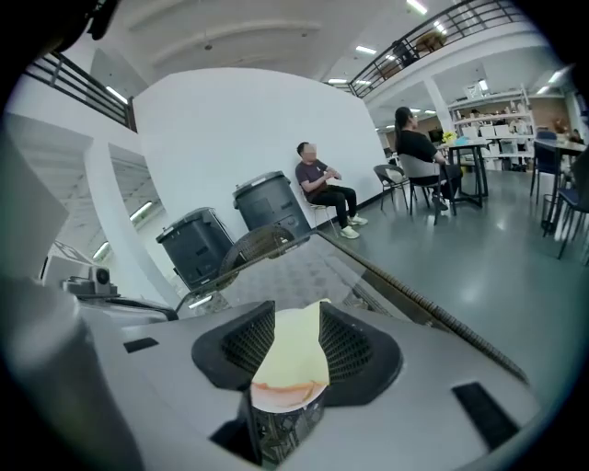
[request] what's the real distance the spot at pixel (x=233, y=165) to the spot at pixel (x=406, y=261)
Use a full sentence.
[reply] Measured point to point, the spot at pixel (x=233, y=165) and the spot at pixel (x=406, y=261) are 2.28 metres apart.
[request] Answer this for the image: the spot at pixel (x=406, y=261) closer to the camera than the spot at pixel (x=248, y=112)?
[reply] Yes.
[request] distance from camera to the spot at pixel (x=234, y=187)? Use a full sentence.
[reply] The spot at pixel (x=234, y=187) appears at a camera distance of 1.76 metres.
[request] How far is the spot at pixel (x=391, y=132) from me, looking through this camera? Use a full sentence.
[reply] In this image, the depth of the spot at pixel (x=391, y=132) is roughly 5.27 metres.
